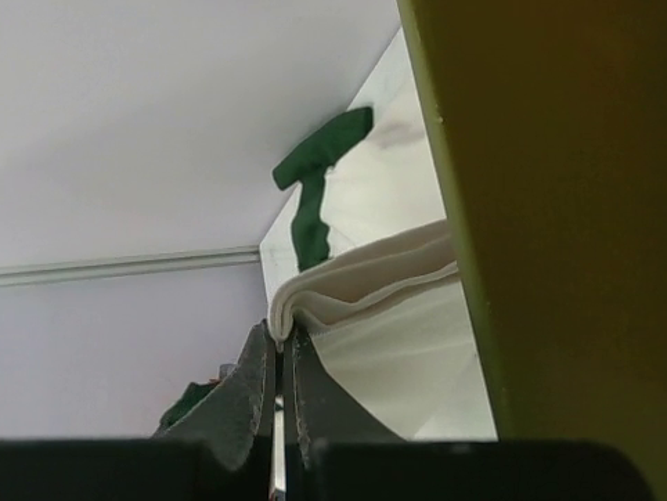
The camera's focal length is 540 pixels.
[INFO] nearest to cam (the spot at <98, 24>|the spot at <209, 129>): the spot at <98, 24>
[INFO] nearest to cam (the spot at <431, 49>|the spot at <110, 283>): the spot at <431, 49>
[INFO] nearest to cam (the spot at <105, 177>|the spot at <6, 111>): the spot at <6, 111>
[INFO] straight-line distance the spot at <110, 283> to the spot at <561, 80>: 0.990 m
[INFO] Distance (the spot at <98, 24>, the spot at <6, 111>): 0.147 m
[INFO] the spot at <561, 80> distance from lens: 0.094 m
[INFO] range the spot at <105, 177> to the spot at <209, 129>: 0.159 m
